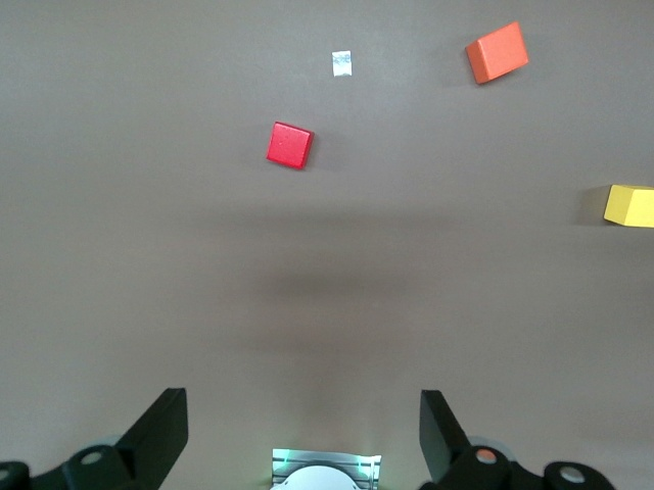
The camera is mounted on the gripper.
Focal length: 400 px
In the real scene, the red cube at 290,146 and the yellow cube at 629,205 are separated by 45.2 cm, point to point.
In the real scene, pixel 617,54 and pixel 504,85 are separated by 14.1 cm, point to point.
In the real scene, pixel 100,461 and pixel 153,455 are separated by 2.2 cm, point to point.
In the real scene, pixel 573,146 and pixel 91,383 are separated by 86.1 cm, point to point.
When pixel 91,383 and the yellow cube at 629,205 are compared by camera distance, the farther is pixel 91,383.
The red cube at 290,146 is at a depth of 52.4 cm.
